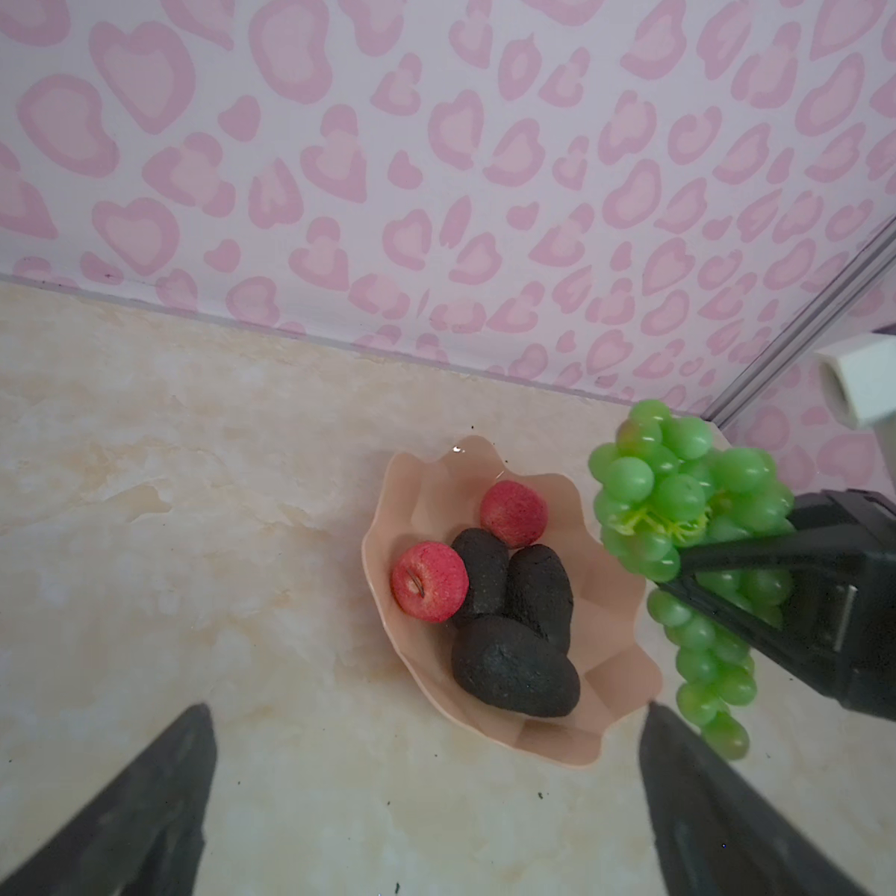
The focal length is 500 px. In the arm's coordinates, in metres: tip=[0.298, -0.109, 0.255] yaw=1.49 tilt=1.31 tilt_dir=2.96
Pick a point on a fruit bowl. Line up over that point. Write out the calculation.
Fruit bowl: pixel (429, 502)
Spot straight below the gripper: below the image
Offset right in the image ≈ 0.093 m
Offset up in the image ≈ 0.254 m
Image right, in the arm's axes = (cos(yaw), sin(yaw)) = (cos(1.49), sin(1.49)) = (0.081, 0.997)
Image up, in the arm's axes = (-sin(yaw), cos(yaw)) = (-0.997, 0.081)
Move = offset right × image right + offset up × image up = 0.093 × (0.081, 0.997) + 0.254 × (-0.997, 0.081) = (-0.246, 0.113) m
New position = tip + move = (0.298, -0.109) + (-0.246, 0.113) = (0.052, 0.004) m
Distance to move = √((-0.246)² + 0.113²) = 0.271 m
Lined up before moving (within 0.02 m)? 0.271 ≥ 0.02, so no
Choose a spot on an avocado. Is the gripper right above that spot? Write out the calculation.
Avocado: pixel (509, 667)
Spot straight below the gripper: below the image
Offset right in the image ≈ 0.138 m
Offset up in the image ≈ 0.116 m
Image right, in the arm's axes = (cos(yaw), sin(yaw)) = (cos(1.49), sin(1.49)) = (0.081, 0.997)
Image up, in the arm's axes = (-sin(yaw), cos(yaw)) = (-0.997, 0.081)
Move = offset right × image right + offset up × image up = 0.138 × (0.081, 0.997) + 0.116 × (-0.997, 0.081) = (-0.104, 0.147) m
New position = tip + move = (0.298, -0.109) + (-0.104, 0.147) = (0.194, 0.038) m
Distance to move = √((-0.104)² + 0.147²) = 0.180 m
Lined up (within 0.02 m)? 0.180 ≥ 0.02, so no
